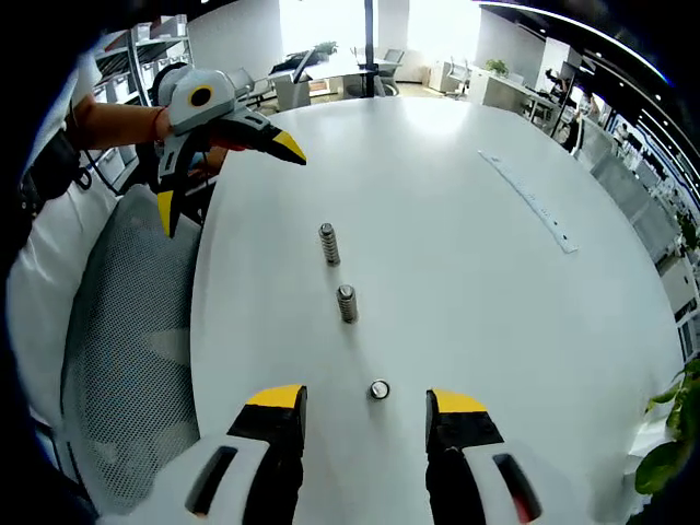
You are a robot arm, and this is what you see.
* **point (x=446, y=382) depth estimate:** 20cm.
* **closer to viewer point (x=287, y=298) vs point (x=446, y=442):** Point (x=446, y=442).
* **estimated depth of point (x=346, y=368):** 21cm.
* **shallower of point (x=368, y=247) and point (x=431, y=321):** Point (x=431, y=321).
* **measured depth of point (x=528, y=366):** 20cm.
